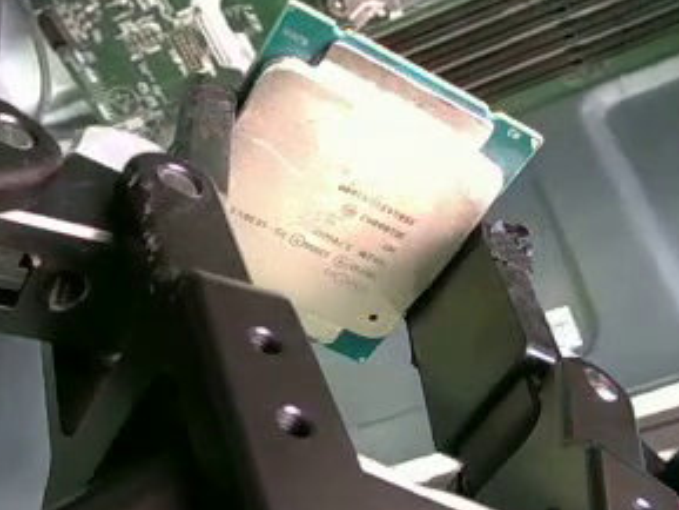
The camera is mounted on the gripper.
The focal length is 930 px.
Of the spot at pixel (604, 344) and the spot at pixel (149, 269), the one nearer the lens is the spot at pixel (149, 269).
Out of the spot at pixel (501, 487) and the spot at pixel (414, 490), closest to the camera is the spot at pixel (414, 490).
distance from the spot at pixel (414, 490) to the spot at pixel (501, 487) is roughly 2.9 cm
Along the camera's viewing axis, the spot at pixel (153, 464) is 7.8 cm out.
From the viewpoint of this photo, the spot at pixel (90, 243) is 10.6 cm away.
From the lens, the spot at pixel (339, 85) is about 13.6 cm away.
